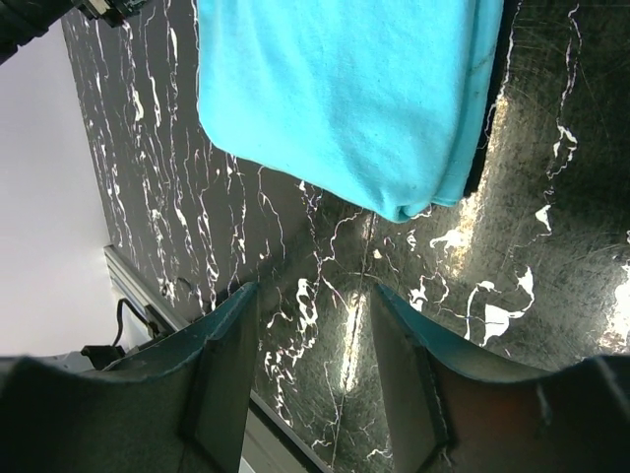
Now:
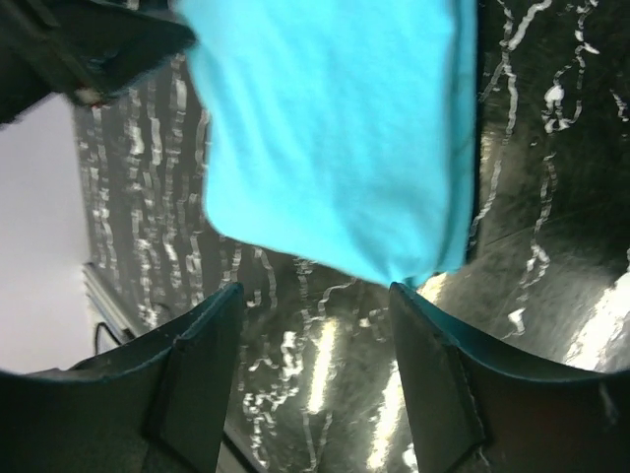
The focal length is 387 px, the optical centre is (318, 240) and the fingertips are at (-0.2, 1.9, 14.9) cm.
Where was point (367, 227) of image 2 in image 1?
[364, 148]
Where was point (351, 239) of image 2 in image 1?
[346, 161]
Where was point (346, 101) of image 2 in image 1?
[354, 1]
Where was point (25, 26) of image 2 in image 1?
out of view
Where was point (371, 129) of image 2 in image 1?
[379, 35]
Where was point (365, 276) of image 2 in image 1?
[360, 202]
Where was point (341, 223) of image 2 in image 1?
[336, 141]
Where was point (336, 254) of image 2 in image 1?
[330, 176]
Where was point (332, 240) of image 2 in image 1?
[325, 160]
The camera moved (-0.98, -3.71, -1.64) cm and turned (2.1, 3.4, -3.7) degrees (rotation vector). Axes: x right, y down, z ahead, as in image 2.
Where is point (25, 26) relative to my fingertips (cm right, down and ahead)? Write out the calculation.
Match in image 1: out of view, so can't triangulate
Depth by eye ≈ 22.6 cm
Right of the camera ≈ -17.4 cm
Down from the camera ≈ -12.7 cm
From the fingertips = (right, down, depth) − fingertips = (-17.4, -12.7, 22.6) − (-0.2, 1.9, 14.9) = (-17.2, -14.6, 7.7) cm
Is that point where the fingertips would close? no
